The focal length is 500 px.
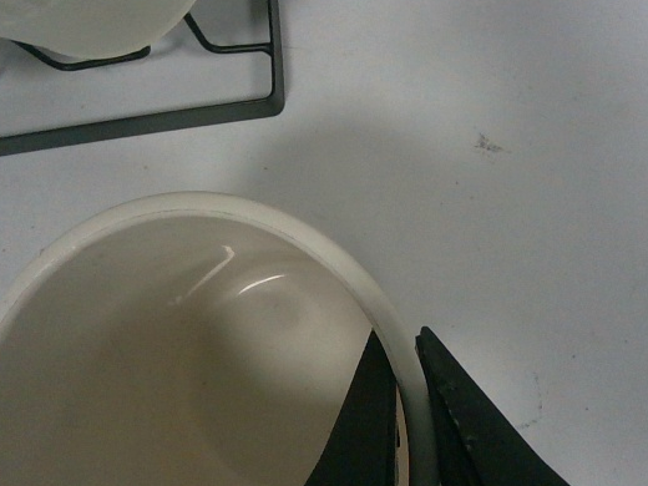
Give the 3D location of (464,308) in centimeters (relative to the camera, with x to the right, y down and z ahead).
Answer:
(4.9, 2.3, 17.2)

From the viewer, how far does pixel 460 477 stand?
0.069 meters

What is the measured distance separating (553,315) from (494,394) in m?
0.034

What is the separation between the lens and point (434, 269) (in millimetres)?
176

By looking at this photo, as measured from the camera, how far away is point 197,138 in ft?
0.655

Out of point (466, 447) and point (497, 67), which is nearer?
point (466, 447)

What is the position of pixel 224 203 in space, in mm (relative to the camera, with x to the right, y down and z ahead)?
(-17, -7, 86)

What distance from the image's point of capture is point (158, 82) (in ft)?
0.670

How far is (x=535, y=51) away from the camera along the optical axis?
7.19 inches

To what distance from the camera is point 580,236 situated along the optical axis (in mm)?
169

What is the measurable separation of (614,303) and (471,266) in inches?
1.92

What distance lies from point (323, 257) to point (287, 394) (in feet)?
0.261

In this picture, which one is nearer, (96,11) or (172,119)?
(96,11)

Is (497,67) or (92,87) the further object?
(92,87)

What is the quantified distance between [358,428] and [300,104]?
14.8 cm

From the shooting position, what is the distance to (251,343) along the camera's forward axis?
0.153 meters

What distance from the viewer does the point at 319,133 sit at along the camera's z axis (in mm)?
191
